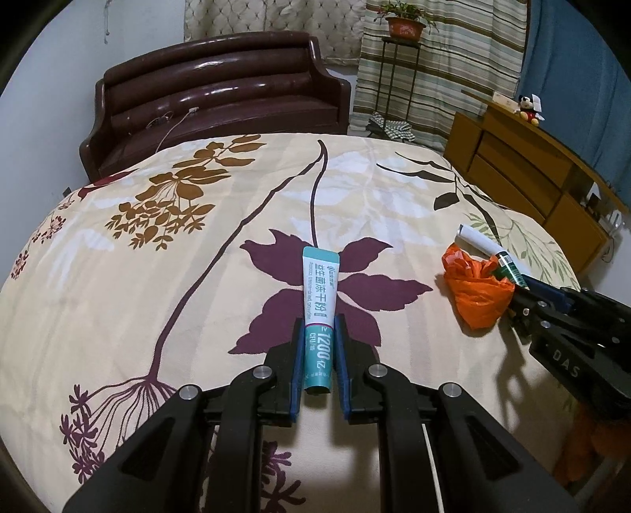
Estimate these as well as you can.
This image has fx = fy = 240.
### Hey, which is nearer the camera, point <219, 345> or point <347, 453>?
point <347, 453>

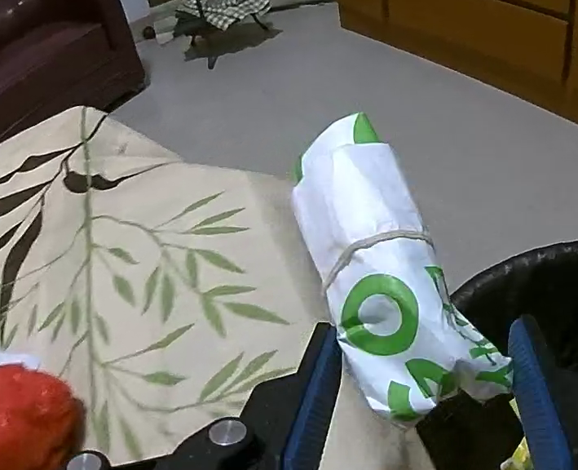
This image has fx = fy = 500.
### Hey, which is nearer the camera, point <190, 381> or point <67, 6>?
point <190, 381>

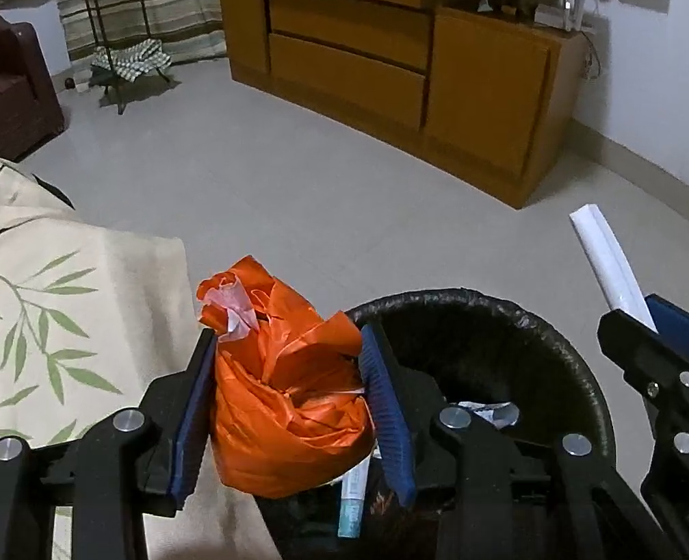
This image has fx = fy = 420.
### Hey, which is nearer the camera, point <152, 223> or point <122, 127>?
point <152, 223>

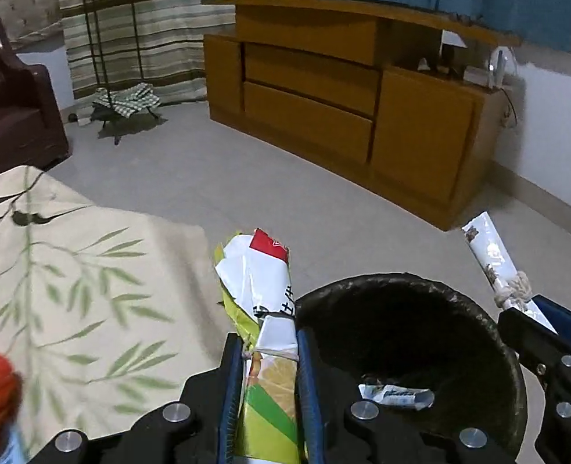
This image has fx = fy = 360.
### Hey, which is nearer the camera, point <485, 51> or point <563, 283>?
point <563, 283>

